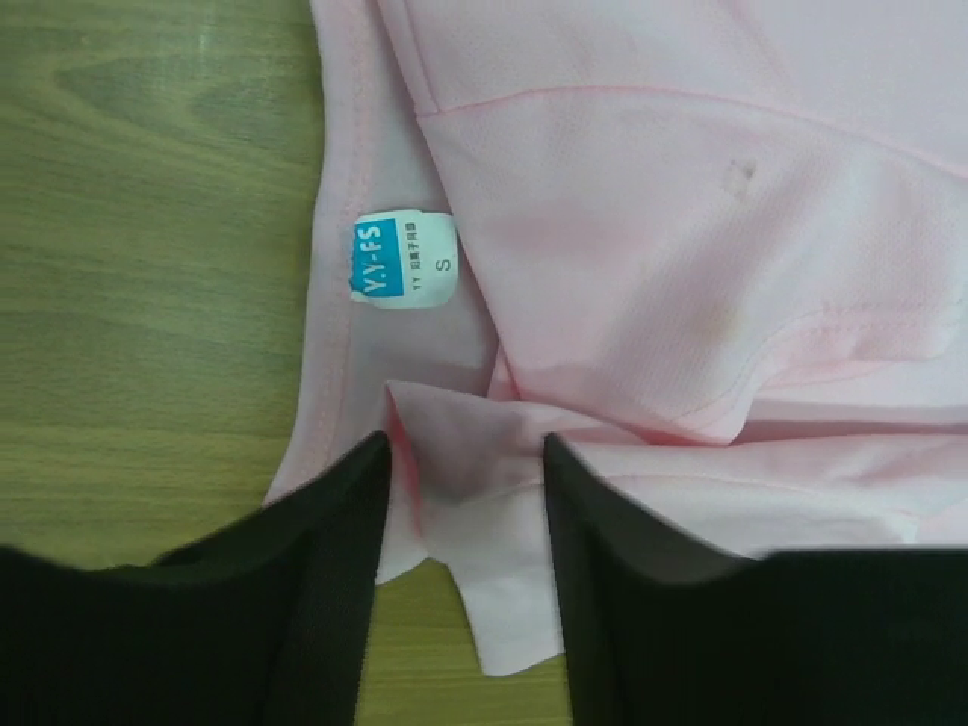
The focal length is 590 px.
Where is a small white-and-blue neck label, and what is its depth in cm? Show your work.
Pixel: (403, 257)
Edges: (351, 258), (459, 258)
Span in the image = 459 − 351 = 108 px
True span ≈ 2.9 cm
Depth = focal length × true span / span in the image = 590 × 2.9 / 108 = 15.8 cm
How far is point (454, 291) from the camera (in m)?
0.170
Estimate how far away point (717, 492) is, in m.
0.192
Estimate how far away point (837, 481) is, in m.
0.201
